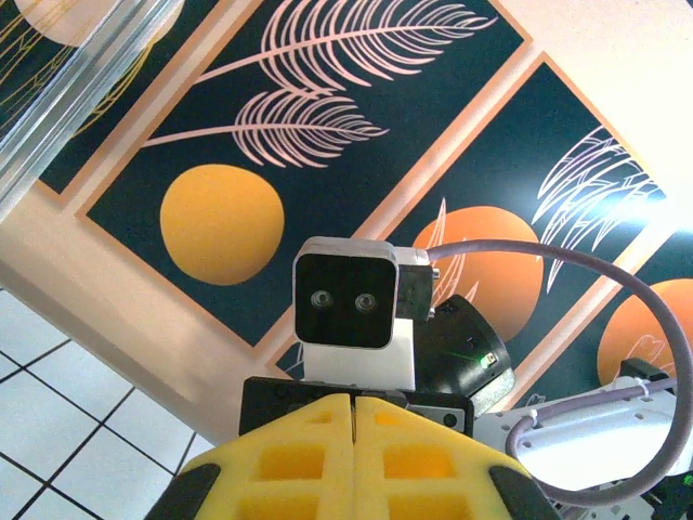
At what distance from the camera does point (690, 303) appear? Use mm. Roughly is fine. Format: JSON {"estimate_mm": 715}
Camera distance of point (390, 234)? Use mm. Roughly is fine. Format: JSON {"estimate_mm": 650}
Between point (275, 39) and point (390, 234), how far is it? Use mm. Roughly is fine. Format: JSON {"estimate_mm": 320}
